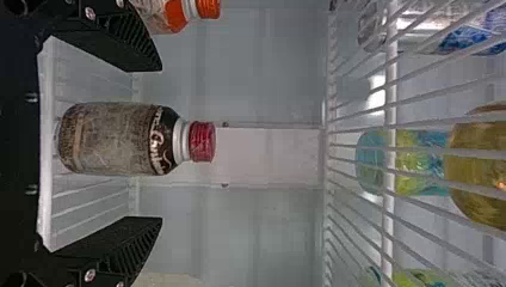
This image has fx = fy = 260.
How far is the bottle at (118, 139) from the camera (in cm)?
21.6
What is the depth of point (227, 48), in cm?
38.9
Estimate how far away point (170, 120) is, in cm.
22.6
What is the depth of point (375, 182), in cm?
22.9
